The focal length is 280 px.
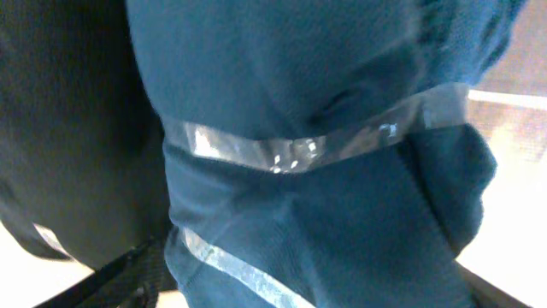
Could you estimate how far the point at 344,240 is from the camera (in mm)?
84

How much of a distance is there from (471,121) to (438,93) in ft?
0.21

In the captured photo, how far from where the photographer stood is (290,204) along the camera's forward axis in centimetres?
9.0

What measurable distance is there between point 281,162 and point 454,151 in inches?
2.10

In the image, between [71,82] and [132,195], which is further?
[132,195]

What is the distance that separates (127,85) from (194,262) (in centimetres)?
8.1

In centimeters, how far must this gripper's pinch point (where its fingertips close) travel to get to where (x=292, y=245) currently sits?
1.0

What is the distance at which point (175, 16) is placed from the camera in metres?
0.08

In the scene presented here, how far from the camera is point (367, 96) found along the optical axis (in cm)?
8.4

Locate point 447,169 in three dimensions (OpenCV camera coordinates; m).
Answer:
(0.053, 0.005, 0.082)

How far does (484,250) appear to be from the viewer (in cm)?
15.8

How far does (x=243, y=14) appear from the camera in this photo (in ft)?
0.24

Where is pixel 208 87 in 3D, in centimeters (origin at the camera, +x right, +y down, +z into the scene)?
(-2.0, -2.1, 8.8)

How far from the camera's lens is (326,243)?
0.09 metres

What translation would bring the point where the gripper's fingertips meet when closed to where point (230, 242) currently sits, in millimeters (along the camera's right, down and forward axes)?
(-15, -2, 5)

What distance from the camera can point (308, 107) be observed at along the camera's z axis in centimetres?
8.3

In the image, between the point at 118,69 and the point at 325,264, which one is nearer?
the point at 325,264

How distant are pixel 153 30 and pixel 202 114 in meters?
0.03

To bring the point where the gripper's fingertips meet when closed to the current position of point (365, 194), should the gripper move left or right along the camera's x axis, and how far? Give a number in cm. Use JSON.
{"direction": "right", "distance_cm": 2.9}

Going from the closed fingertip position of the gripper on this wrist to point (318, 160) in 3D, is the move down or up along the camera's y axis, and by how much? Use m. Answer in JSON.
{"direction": "up", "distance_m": 0.032}

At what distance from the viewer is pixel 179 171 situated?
0.11 m

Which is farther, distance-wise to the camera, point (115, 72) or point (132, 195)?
point (132, 195)

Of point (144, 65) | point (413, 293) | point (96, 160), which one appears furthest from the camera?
point (96, 160)

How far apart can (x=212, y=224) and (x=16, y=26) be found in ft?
0.36

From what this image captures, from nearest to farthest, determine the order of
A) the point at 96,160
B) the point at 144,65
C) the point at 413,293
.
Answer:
the point at 413,293 < the point at 144,65 < the point at 96,160

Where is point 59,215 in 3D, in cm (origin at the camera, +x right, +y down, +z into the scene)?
(-11.7, 3.4, 15.1)
